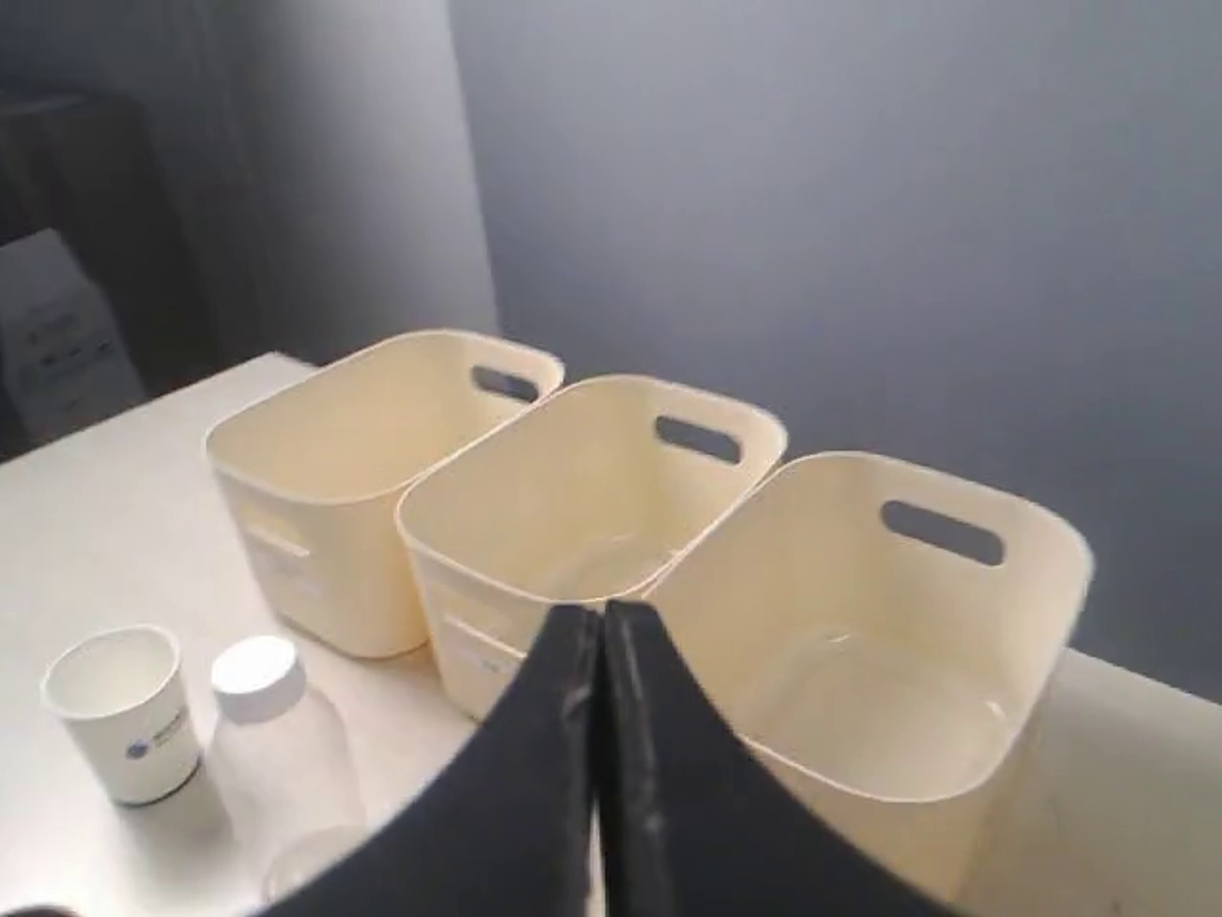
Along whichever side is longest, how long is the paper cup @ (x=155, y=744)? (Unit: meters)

0.10

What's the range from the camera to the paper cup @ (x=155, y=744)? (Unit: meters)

0.53

